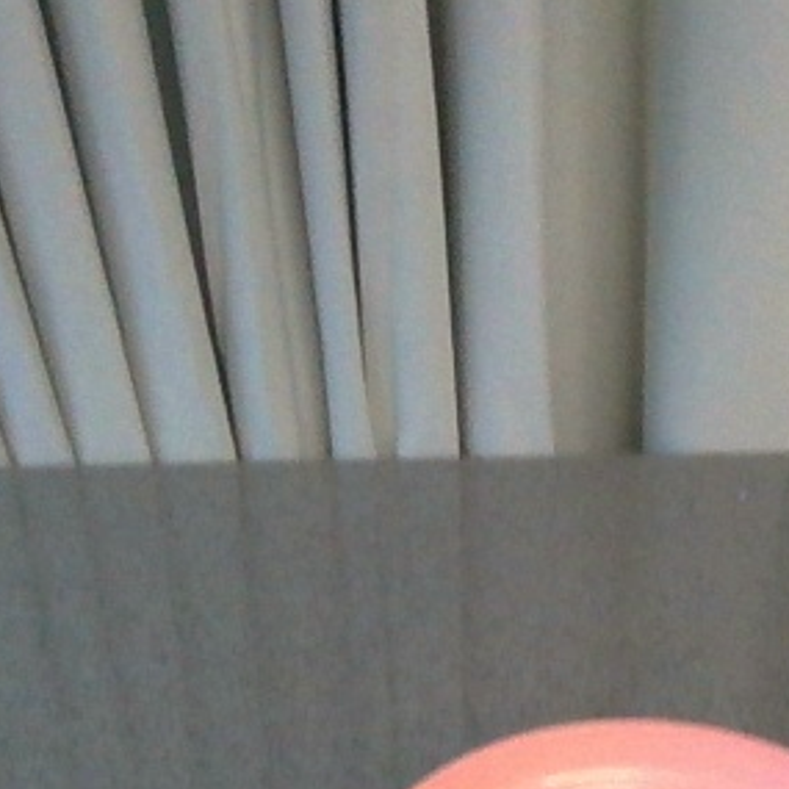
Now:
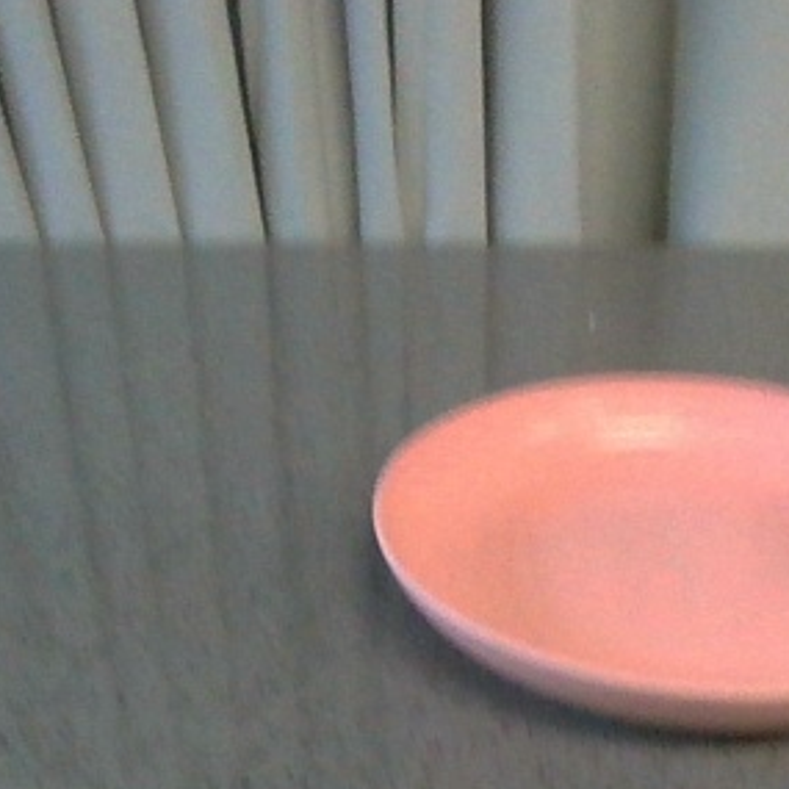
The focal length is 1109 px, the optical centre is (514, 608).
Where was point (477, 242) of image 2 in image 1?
[450, 454]
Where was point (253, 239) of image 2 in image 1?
[224, 458]
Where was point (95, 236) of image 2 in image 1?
[64, 460]
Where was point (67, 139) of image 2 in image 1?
[32, 364]
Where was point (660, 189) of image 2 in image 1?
[634, 384]
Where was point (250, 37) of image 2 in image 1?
[213, 265]
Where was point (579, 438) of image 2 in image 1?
out of view
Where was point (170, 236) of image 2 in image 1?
[139, 456]
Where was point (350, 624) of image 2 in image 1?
out of view
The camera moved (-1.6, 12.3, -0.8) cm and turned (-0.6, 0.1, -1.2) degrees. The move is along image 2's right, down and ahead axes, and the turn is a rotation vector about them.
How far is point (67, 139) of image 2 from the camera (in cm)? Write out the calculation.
Same point in image 1: (32, 364)
Lens distortion: small
Corrected for the turn = (32, 364) rotated by (0.6, -0.1, 1.2) degrees = (34, 342)
Shift in y = 342 - 139 = 203 px
Pixels from centre = 342 - 608 = -266 px
Depth = (focal length · move down - pixels from centre · move ahead) / shift = (1109 · 12.3 - (-266) · (-0.8)) / 203 = (13640.7 - 212.8) / 203 = 13427.9 / 203 = 66.1 cm
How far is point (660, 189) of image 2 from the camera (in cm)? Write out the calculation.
Same point in image 1: (634, 384)
Lens distortion: small
Corrected for the turn = (634, 384) rotated by (0.6, -0.1, 1.2) degrees = (637, 374)
Shift in y = 374 - 189 = 185 px
Pixels from centre = 374 - 608 = -234 px
Depth = (focal length · move down - pixels from centre · move ahead) / shift = (1109 · 12.3 - (-234) · (-0.8)) / 185 = (13640.7 - 187.2) / 185 = 13453.5 / 185 = 72.7 cm
